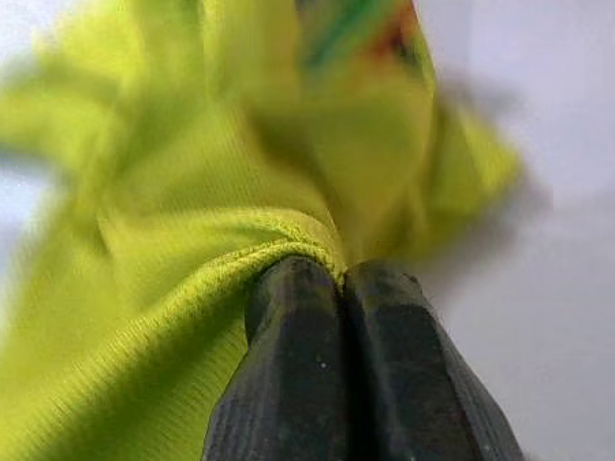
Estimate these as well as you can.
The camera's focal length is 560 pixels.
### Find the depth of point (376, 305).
73 mm

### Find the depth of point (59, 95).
243 mm

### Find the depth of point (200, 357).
92 mm

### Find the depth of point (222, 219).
114 mm

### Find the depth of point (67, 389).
85 mm

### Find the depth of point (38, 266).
195 mm

